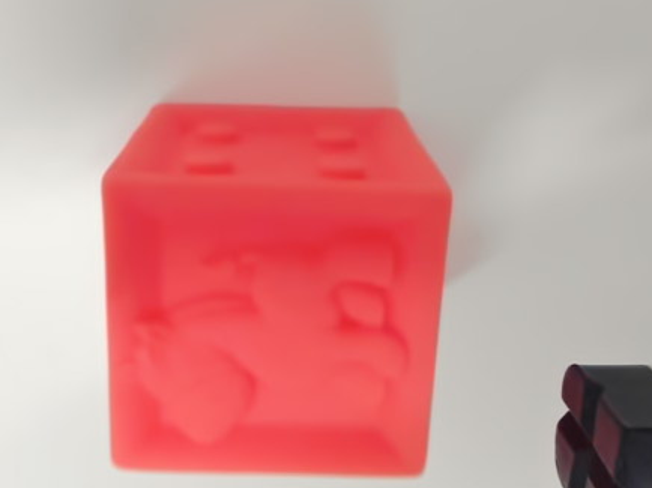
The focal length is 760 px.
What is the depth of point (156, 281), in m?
0.123
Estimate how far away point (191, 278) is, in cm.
12.3
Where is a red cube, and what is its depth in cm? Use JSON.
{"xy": [278, 233], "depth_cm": 12.0}
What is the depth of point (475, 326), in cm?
17.9
